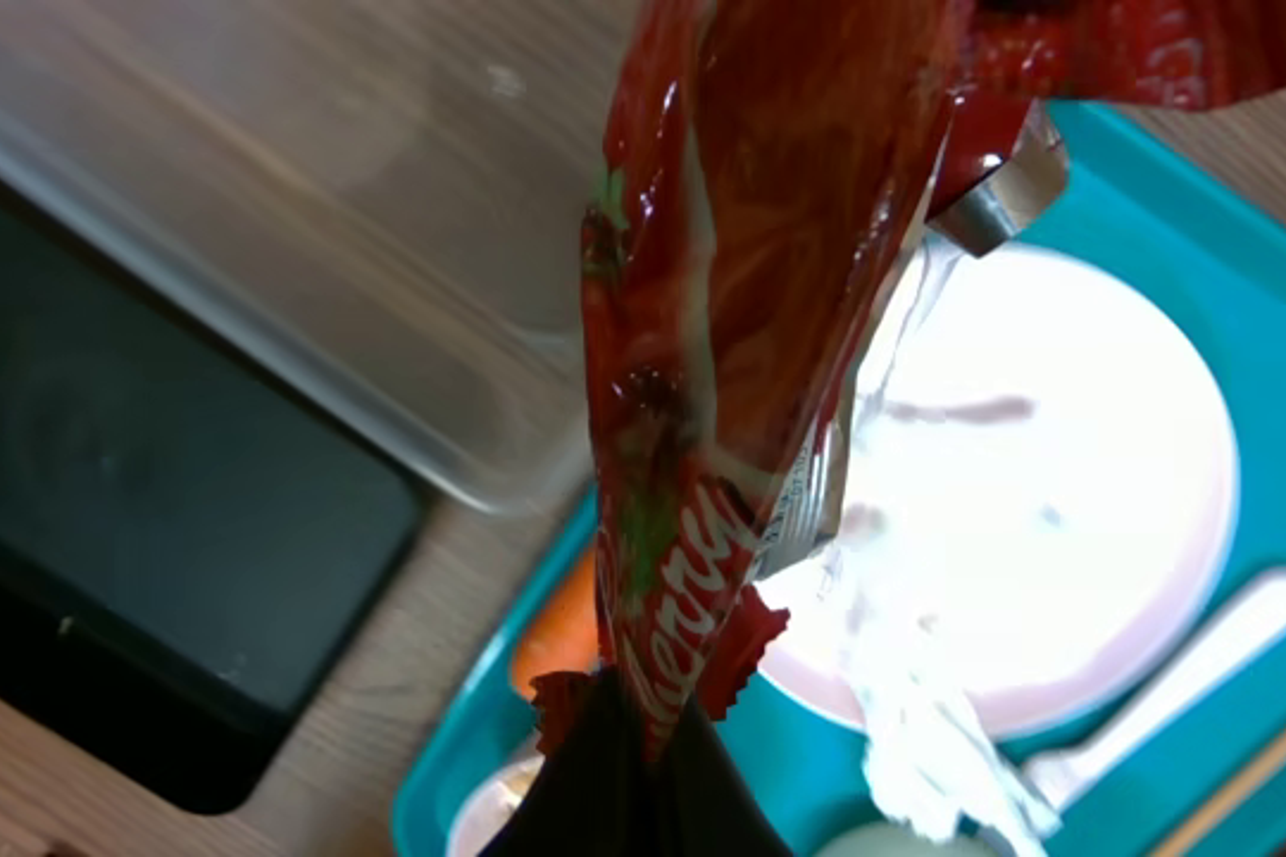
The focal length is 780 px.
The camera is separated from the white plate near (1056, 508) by 279 millimeters.
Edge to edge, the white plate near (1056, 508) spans 126 millimeters.
